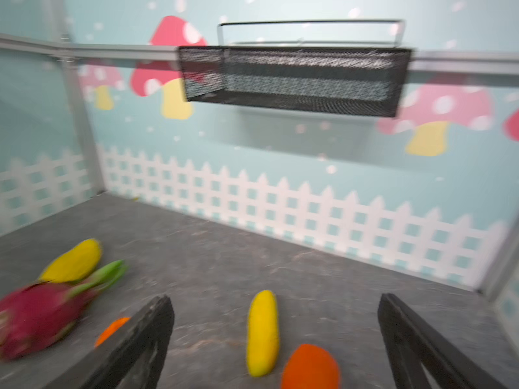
(1) Swiping on a touchscreen showing this image from the yellow oblong plastic mango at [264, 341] straight over to the magenta dragon fruit at [30, 319], would the swipe go right or left?
Solution: left
(2) If the magenta dragon fruit at [30, 319] and the yellow oblong plastic mango were packed in a box in reverse order from how the photo shows them, which side would the magenta dragon fruit at [30, 319] be on, right or left?
Solution: right
